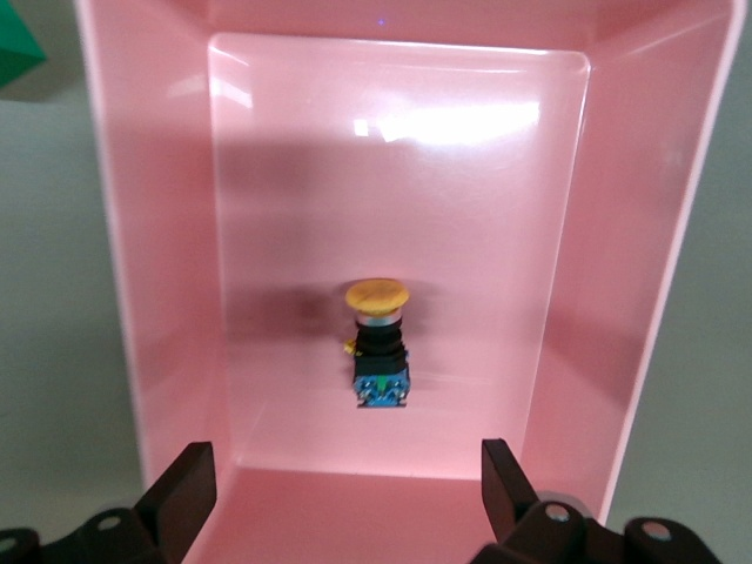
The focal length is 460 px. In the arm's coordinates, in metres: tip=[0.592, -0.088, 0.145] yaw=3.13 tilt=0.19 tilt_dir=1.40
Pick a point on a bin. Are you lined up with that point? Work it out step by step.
Bin: pixel (166, 235)
Going straight down, the gripper lands at: (365, 320)
Offset right in the picture ≈ -0.104 m
Offset up in the picture ≈ 0.060 m
Picture right, in the arm's axes = (cos(yaw), sin(yaw)) = (cos(3.13), sin(3.13)) = (-1.000, 0.012)
Picture up, in the arm's axes = (-sin(yaw), cos(yaw)) = (-0.012, -1.000)
Move = offset right · picture right + offset up · picture up = -0.104 · (-1.000, 0.012) + 0.060 · (-0.012, -1.000) = (0.103, -0.061) m
New position = tip + move = (0.592, -0.088) + (0.103, -0.061) = (0.695, -0.149) m
Length of the move = √(0.103² + (-0.061)²) = 0.120 m
Lined up (within 0.02 m)? 0.120 ≥ 0.02, so no
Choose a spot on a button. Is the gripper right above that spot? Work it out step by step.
Button: pixel (376, 341)
Going straight down, the gripper lands at: (365, 320)
Offset right in the picture ≈ 0.007 m
Offset up in the picture ≈ -0.014 m
Picture right, in the arm's axes = (cos(yaw), sin(yaw)) = (cos(3.13), sin(3.13)) = (-1.000, 0.012)
Picture up, in the arm's axes = (-sin(yaw), cos(yaw)) = (-0.012, -1.000)
Move = offset right · picture right + offset up · picture up = 0.007 · (-1.000, 0.012) + (-0.014) · (-0.012, -1.000) = (-0.007, 0.014) m
New position = tip + move = (0.592, -0.088) + (-0.007, 0.014) = (0.585, -0.074) m
Length of the move = √((-0.007)² + 0.014²) = 0.016 m
Lined up (within 0.02 m)? 0.016 < 0.02, so yes
